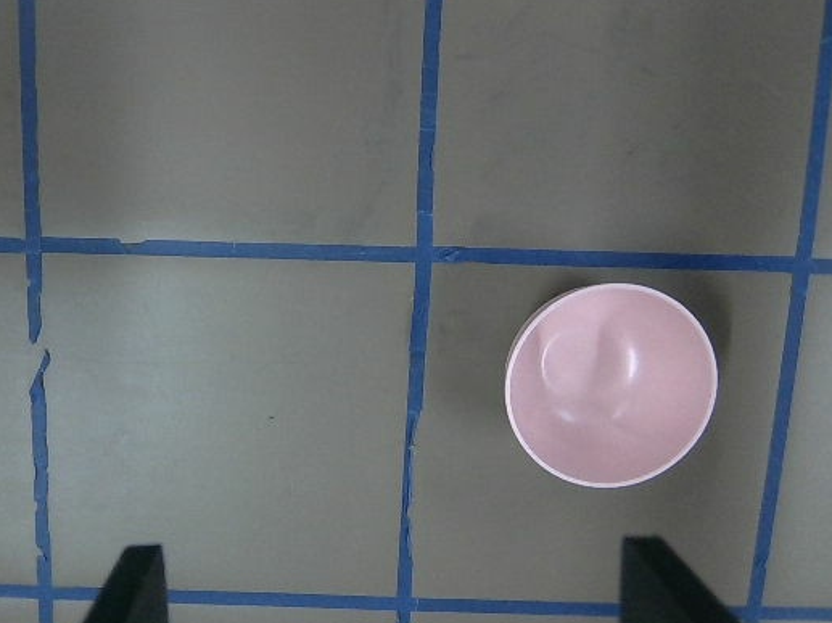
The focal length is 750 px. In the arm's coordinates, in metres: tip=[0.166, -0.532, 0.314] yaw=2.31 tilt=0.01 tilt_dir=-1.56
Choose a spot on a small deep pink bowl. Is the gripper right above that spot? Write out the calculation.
Small deep pink bowl: pixel (612, 382)
Spot straight below the gripper: (358, 331)
Offset right in the picture ≈ 0.160 m
Offset up in the picture ≈ -0.037 m
Picture right, in the arm's axes = (cos(yaw), sin(yaw)) = (cos(2.31), sin(2.31)) = (-0.674, 0.739)
Picture up, in the arm's axes = (-sin(yaw), cos(yaw)) = (-0.739, -0.674)
Move = offset right × picture right + offset up × picture up = 0.160 × (-0.674, 0.739) + (-0.037) × (-0.739, -0.674) = (-0.080, 0.143) m
Target = tip + move = (0.166, -0.532) + (-0.080, 0.143) = (0.086, -0.389) m
Distance to move = √((-0.080)² + 0.143²) = 0.164 m
Lined up (within 0.02 m)? 0.164 ≥ 0.02, so no
